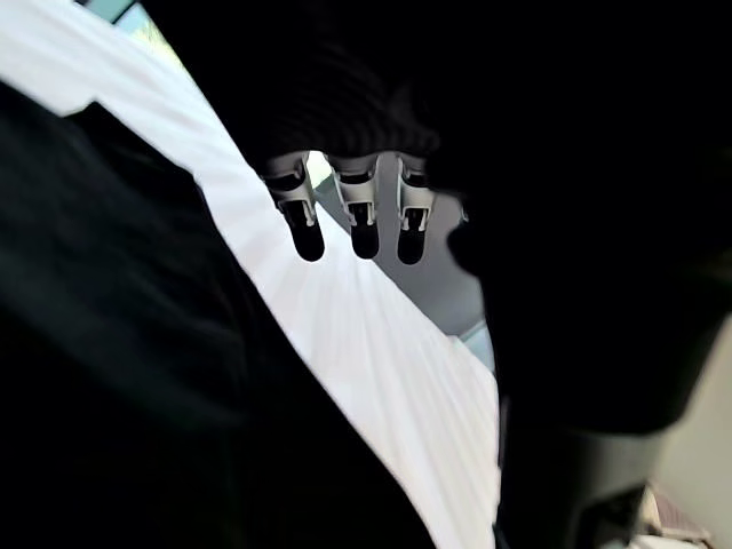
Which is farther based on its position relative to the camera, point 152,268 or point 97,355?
point 152,268

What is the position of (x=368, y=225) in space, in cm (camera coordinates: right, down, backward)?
(-0.4, -3.3, -19.3)

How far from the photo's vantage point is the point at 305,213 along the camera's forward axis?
162mm

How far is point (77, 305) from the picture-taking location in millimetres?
164

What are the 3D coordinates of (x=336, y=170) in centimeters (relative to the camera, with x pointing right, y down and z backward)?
(-1.7, -4.9, -14.9)

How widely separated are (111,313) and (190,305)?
6.4cm

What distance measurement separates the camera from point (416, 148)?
7.4 cm

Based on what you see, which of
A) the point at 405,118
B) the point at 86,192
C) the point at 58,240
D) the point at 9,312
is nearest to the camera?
the point at 405,118

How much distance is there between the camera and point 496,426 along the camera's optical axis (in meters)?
0.801

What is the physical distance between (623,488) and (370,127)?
0.091m

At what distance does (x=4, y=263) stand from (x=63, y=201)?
75 millimetres

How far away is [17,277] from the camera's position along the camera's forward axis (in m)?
0.151

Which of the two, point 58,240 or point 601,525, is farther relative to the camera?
point 58,240

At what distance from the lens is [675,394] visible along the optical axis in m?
0.062

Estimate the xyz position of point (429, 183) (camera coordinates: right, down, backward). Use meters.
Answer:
(0.011, -0.021, -0.072)

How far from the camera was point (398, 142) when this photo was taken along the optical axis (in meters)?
0.074

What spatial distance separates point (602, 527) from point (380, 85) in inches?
4.01

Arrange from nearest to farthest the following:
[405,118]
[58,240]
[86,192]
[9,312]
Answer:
[405,118], [9,312], [58,240], [86,192]

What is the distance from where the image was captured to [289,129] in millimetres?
75

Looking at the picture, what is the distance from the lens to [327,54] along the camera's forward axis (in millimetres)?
60

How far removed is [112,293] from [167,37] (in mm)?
167

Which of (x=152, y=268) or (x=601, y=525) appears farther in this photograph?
(x=152, y=268)

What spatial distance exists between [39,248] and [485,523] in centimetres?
45.3
